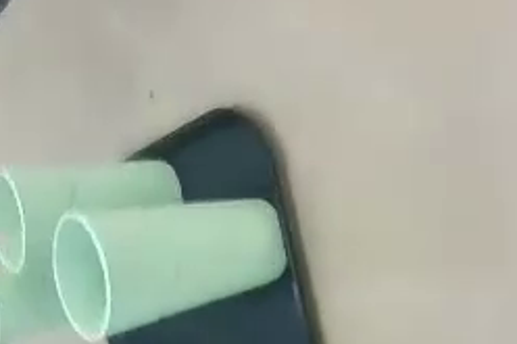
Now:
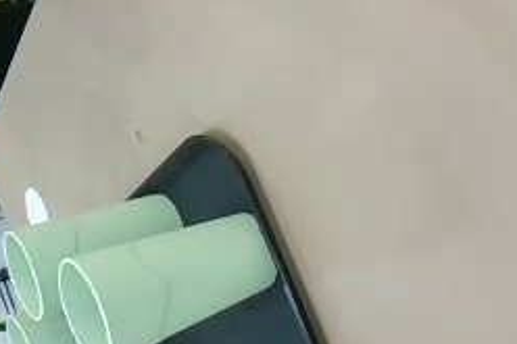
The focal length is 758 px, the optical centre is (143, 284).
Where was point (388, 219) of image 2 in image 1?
[430, 238]
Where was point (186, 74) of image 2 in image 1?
[225, 40]
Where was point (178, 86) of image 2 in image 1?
[211, 52]
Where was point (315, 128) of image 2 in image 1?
[368, 127]
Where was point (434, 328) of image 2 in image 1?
out of view
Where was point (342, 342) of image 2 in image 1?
out of view
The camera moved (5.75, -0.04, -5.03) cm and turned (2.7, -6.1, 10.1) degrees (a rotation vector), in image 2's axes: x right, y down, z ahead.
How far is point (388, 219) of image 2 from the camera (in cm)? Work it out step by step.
In image 1: (430, 238)
Lens distortion: too large to triangulate
Estimated depth ≈ 47.4 cm
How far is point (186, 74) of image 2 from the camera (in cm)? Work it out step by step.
In image 1: (225, 40)
Lens distortion: too large to triangulate
Estimated depth ≈ 63.0 cm
